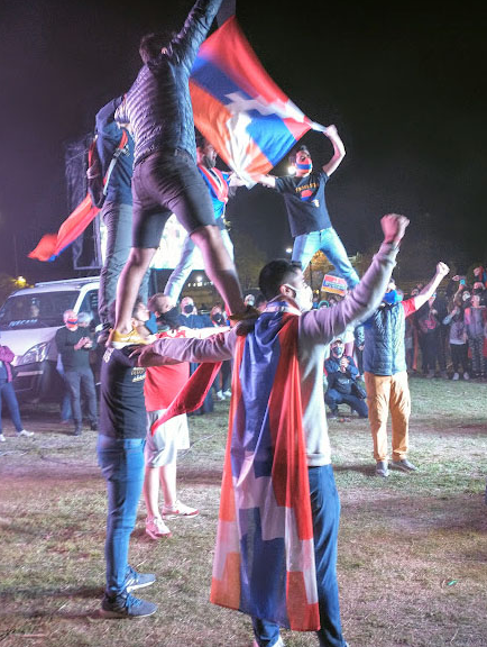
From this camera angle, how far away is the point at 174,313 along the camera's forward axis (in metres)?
8.28

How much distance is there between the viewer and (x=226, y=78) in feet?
15.5

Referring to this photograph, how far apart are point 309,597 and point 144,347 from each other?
1.61 metres

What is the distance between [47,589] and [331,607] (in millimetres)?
2326

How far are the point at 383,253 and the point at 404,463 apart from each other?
4889 millimetres

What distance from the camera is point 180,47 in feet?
11.9

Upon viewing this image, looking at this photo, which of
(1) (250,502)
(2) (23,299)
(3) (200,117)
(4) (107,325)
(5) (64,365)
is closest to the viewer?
(1) (250,502)

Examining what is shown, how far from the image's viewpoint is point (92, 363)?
37.0 feet

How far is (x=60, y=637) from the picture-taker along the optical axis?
3.43m

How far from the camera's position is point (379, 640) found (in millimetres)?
3253

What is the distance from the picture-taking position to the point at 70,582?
4191 mm

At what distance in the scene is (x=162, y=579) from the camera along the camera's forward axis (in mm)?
4195

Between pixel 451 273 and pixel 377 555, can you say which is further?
pixel 451 273

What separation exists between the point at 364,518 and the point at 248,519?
9.62ft

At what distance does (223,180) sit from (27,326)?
24.8ft

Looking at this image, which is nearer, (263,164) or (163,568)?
(163,568)

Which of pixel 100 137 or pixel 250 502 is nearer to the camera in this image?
pixel 250 502

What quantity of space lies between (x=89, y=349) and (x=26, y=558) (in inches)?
232

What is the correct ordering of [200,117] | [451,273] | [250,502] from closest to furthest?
1. [250,502]
2. [200,117]
3. [451,273]

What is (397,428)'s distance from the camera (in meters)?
6.88

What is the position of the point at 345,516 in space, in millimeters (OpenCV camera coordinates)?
(946, 1793, 5354)

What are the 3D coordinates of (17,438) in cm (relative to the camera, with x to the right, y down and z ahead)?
(-377, 192, 960)

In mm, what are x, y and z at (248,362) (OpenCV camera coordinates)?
(25, 190, 2819)
